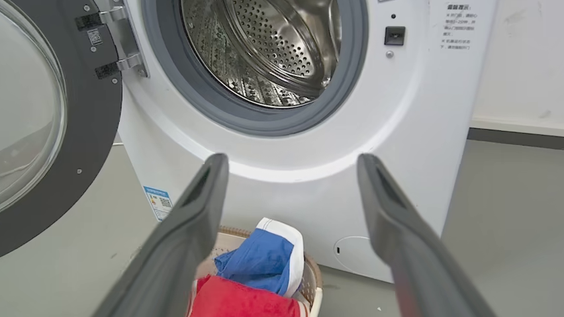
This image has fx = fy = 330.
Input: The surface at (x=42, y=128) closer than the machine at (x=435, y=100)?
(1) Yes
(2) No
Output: 2
